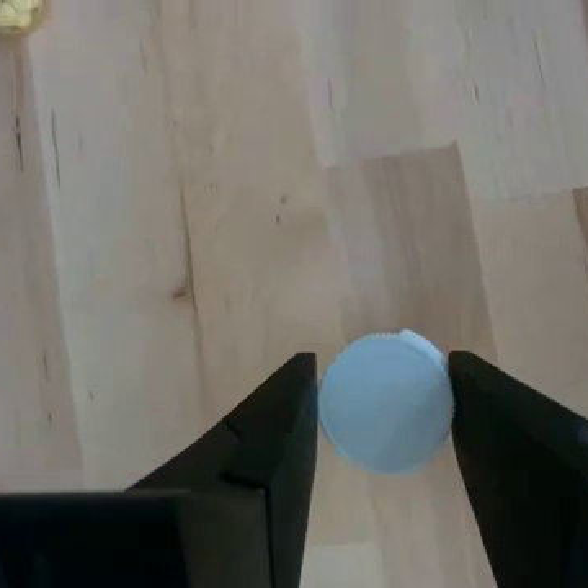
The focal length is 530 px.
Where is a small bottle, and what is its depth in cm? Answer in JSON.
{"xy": [384, 402], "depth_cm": 9.7}
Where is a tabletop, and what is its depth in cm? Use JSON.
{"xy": [154, 245], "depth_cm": 16.7}
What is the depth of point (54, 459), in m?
0.166
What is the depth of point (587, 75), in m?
0.156
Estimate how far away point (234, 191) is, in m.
0.165
